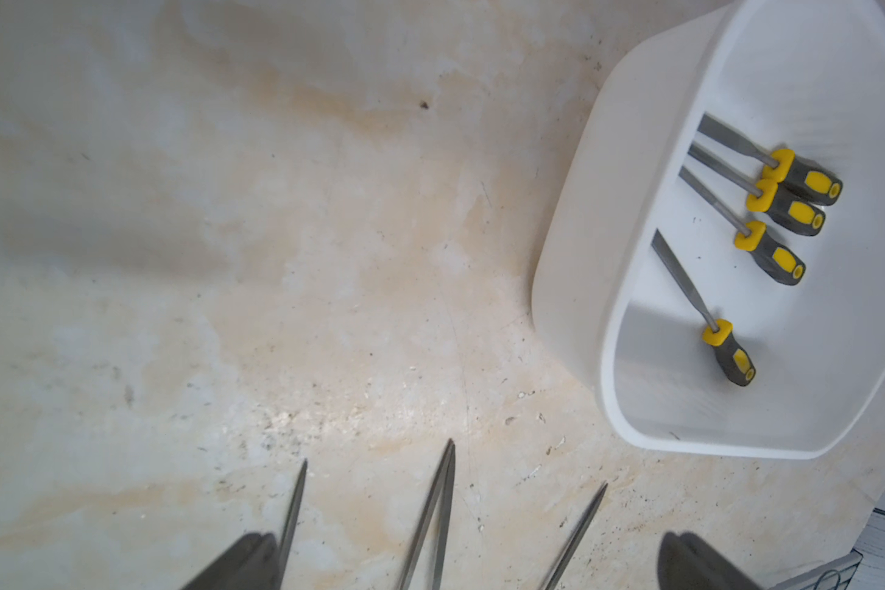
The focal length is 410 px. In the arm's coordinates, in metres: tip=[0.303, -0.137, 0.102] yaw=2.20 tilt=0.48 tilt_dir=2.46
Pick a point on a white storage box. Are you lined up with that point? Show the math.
White storage box: pixel (793, 64)
Going straight down, the gripper lands at: (357, 367)
Error right in the image ≈ 0.178 m
Error up in the image ≈ 0.109 m
Image right, in the arm's axes = (cos(yaw), sin(yaw)) = (cos(2.20), sin(2.20)) = (-0.589, 0.808)
Image up, in the arm's axes = (-sin(yaw), cos(yaw)) = (-0.808, -0.589)
Move = error right × image right + error up × image up = 0.178 × (-0.589, 0.808) + 0.109 × (-0.808, -0.589) = (-0.193, 0.080) m
Target = tip + move = (0.303, -0.137) + (-0.193, 0.080) = (0.110, -0.057) m
Distance to move = √((-0.193)² + 0.080²) = 0.209 m
Lined up (within 0.02 m)? 0.209 ≥ 0.02, so no
